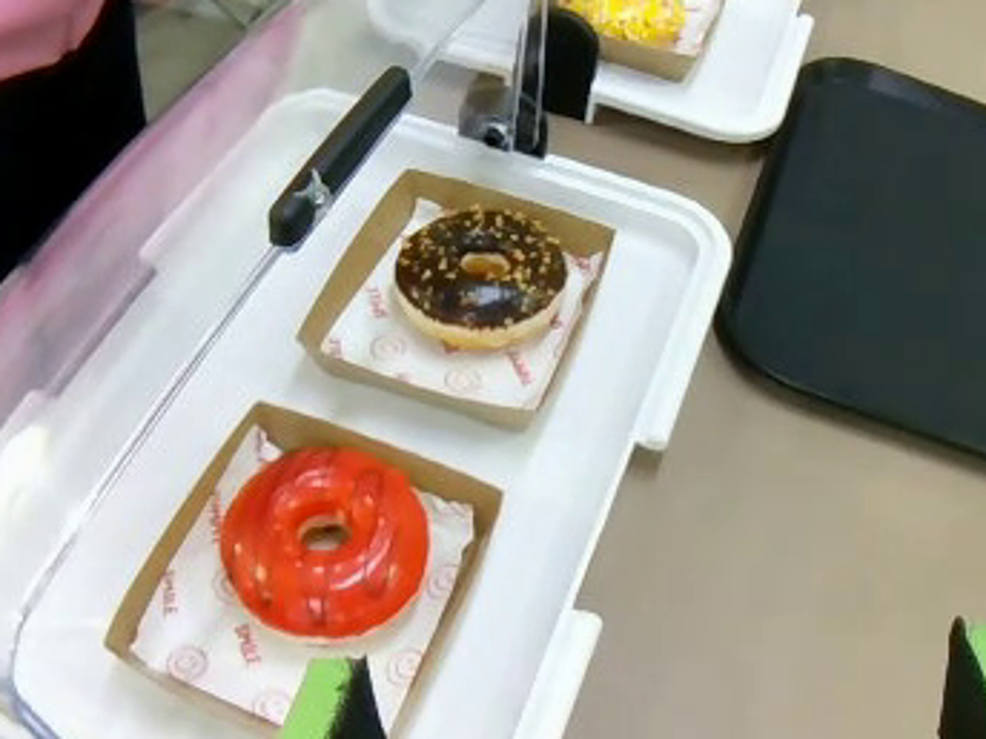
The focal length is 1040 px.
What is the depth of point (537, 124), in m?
0.60
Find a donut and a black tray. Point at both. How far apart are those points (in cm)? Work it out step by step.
Donut: at (325, 537), depth: about 44.9 cm
Black tray: at (930, 264), depth: about 65.3 cm
Difference in the image plane: about 36.9 cm
Depth difference = 65.3 - 44.9 = 20.4 cm
Distance = sqrt(difference in the image plane^2 + depth difference^2) = sqrt(36.9^2 + 20.4^2) = 42.2 cm
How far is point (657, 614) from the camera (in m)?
0.47
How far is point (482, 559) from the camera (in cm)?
47.4
